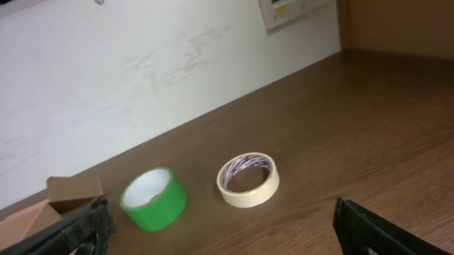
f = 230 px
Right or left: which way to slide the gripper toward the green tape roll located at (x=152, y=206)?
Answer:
Left, judging by the image.
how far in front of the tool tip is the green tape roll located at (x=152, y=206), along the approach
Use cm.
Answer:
Approximately 17.2 centimetres.
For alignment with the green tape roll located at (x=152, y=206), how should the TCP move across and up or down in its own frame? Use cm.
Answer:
It's 10.3 centimetres left and 16.3 centimetres down in the gripper's frame.
